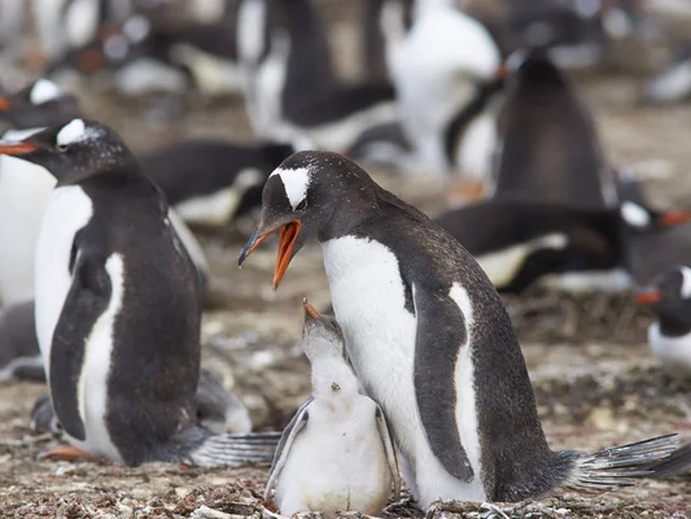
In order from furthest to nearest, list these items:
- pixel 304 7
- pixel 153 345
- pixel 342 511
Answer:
pixel 304 7
pixel 153 345
pixel 342 511

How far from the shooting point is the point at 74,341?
885 cm

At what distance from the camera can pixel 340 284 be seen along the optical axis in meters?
7.63

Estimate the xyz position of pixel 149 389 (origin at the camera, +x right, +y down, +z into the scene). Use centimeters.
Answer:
(-61, 41, 888)

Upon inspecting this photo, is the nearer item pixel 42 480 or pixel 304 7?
pixel 42 480

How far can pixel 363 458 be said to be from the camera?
7.33 m

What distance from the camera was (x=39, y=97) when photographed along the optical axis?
12926 millimetres

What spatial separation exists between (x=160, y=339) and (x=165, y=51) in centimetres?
1814

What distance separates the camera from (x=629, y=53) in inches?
1187

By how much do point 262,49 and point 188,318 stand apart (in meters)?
14.3

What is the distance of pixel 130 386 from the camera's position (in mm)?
8850

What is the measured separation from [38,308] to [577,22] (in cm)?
2003

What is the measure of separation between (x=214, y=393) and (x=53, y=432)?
1.86ft

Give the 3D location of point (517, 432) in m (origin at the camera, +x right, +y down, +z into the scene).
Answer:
(0.45, 0.45, 7.43)

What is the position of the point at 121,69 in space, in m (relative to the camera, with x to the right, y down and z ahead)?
(-2.12, -1.80, 27.01)

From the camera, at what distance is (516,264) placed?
1348 cm

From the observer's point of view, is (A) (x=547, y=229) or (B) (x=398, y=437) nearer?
(B) (x=398, y=437)

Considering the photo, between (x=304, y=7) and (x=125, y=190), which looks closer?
(x=125, y=190)

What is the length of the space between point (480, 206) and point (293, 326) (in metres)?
1.07

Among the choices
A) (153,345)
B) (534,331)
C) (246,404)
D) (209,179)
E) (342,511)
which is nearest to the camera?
(342,511)

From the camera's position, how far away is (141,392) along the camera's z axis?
8873mm

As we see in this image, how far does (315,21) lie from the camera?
22812 mm

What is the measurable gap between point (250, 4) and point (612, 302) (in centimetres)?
1046
